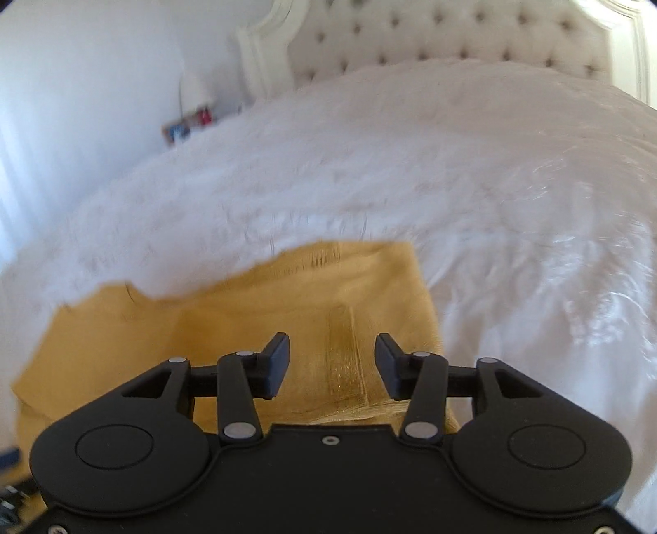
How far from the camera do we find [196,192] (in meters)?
0.50

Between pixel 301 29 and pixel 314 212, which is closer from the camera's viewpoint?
pixel 314 212

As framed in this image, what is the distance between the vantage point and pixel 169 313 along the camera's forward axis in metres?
0.24

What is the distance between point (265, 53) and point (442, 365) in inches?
59.38

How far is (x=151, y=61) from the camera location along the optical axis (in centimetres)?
124.7

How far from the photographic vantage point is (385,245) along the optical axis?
26.0cm

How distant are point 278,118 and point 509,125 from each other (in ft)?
2.14

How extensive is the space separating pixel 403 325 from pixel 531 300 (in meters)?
0.09

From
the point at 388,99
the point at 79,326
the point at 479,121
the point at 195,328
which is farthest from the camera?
the point at 388,99

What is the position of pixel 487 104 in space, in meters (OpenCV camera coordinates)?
(0.347, -0.358, 0.541)

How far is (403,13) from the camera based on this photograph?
0.80 metres

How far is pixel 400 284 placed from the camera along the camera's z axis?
21.5 centimetres

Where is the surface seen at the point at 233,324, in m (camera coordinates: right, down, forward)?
(-0.070, 0.042, 0.215)

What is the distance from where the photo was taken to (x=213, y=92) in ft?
4.74

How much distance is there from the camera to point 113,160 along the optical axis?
4.071 ft

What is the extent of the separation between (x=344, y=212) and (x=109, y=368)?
0.28 metres

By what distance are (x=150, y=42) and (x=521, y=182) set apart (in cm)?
196.1

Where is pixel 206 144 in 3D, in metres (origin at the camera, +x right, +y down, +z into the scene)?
(-0.369, -0.372, 0.829)

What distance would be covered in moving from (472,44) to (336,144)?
75.5cm

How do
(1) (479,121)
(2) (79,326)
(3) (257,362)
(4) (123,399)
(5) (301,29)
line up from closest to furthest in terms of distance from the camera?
(4) (123,399), (3) (257,362), (2) (79,326), (1) (479,121), (5) (301,29)

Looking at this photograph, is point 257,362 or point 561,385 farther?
point 561,385

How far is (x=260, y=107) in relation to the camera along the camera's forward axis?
1058 millimetres

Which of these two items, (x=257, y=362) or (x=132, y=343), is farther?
(x=132, y=343)
